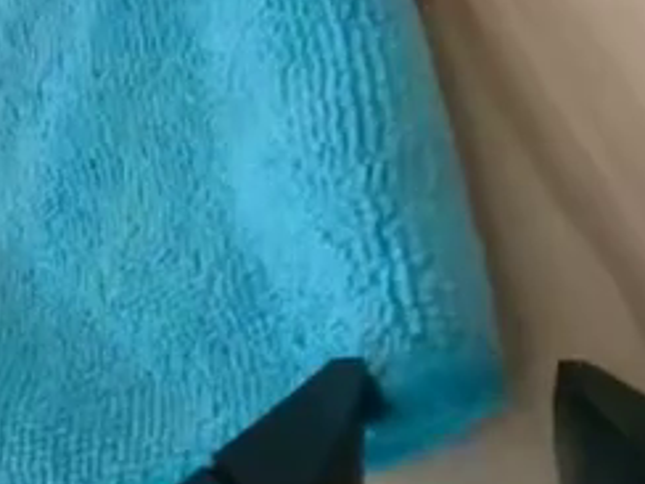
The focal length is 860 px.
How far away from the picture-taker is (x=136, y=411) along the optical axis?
140 mm

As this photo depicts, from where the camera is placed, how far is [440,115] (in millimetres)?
118

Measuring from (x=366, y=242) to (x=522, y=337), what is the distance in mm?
25

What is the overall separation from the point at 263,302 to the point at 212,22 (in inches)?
1.95

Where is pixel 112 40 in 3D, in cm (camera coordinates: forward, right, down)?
(15.9, -3.8, -3.7)

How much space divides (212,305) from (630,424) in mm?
70

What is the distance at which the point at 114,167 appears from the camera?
0.504 feet

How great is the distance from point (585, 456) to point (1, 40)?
0.473 ft

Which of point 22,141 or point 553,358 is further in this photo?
point 22,141

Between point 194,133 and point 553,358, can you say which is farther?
point 194,133

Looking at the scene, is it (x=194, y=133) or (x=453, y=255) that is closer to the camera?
(x=453, y=255)

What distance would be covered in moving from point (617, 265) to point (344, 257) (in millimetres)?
35

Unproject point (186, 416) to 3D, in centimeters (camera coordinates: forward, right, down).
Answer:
(13.4, -2.1, 2.7)

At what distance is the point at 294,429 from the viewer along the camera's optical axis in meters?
0.083

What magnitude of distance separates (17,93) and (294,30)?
0.245ft

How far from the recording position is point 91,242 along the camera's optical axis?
0.154 m

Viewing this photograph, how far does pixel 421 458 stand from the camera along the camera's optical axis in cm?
12.2

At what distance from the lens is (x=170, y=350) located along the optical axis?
13.8cm

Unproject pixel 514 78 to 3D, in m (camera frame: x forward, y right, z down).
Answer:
(0.121, 0.028, -0.023)

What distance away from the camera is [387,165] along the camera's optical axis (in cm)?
11.3

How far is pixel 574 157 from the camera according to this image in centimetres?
11.4
